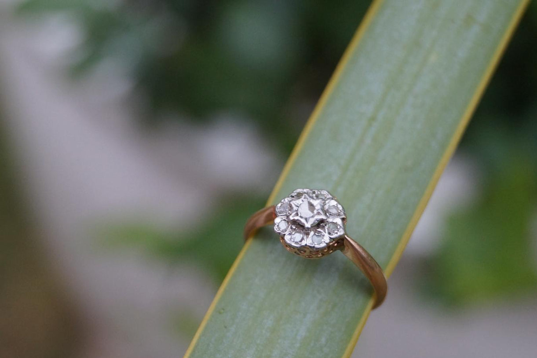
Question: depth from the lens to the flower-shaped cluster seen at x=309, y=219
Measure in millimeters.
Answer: 109 millimeters

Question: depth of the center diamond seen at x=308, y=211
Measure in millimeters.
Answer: 110 millimeters

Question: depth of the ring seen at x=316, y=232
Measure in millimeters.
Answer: 108 millimeters

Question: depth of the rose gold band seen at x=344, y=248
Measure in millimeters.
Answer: 110 millimeters

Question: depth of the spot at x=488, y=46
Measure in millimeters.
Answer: 114 millimeters

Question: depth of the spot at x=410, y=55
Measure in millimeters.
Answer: 115 millimeters

